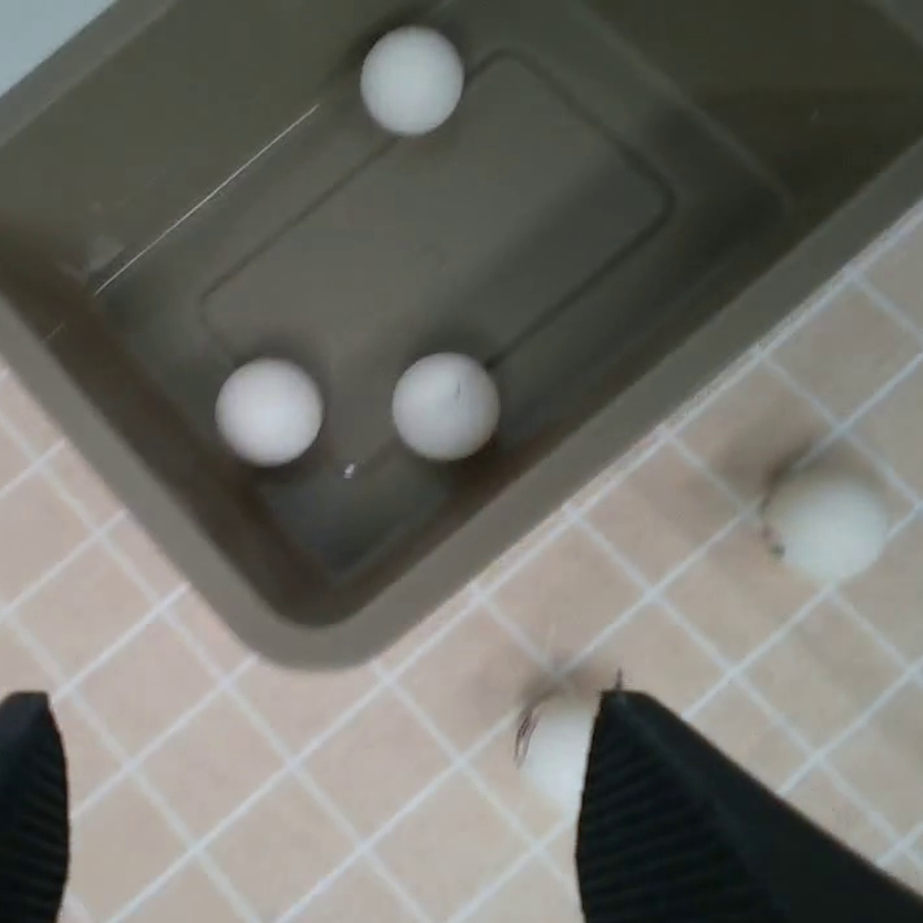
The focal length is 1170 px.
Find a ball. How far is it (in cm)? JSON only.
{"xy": [271, 394], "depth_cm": 42.6}
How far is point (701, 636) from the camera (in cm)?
42.9
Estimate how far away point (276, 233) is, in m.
0.480
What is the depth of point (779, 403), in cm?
44.4
